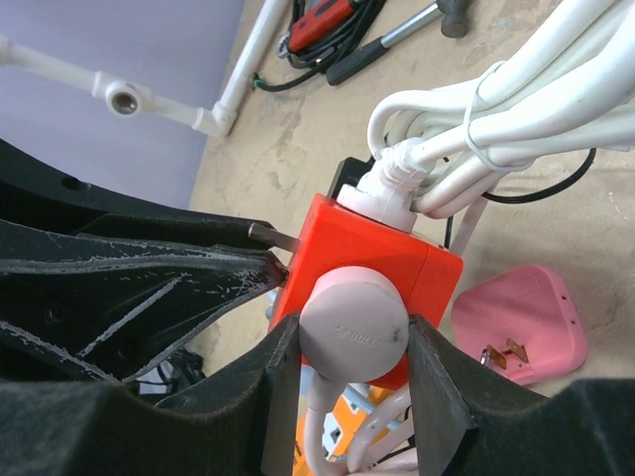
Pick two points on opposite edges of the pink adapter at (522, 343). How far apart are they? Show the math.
Real size ≈ 5.7 cm
Edges: (495, 276), (537, 381)
Apparent size = √((537 − 495)² + (381 − 276)²) = 113 px
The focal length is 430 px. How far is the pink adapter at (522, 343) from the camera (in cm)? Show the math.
Distance = focal length × real size ÷ apparent size = 430 × 5.7 ÷ 113 = 21.7 cm
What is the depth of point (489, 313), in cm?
23.4
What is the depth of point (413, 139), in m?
0.147
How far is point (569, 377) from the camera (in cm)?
21.1
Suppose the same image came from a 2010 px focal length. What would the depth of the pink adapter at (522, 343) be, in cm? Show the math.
Distance = focal length × real size ÷ apparent size = 2010 × 5.7 ÷ 113 = 101.4 cm
